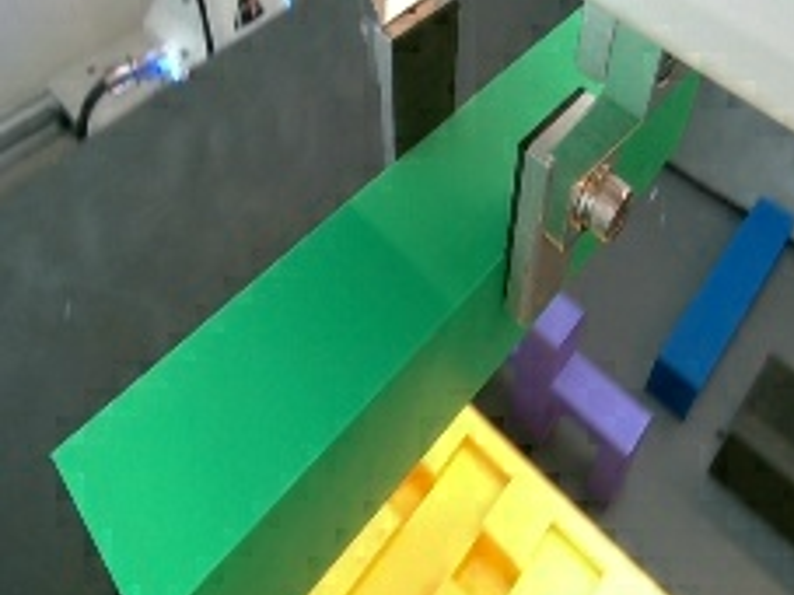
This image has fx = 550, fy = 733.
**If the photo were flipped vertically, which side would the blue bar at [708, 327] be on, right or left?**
right

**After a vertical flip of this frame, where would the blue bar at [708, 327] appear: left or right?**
right

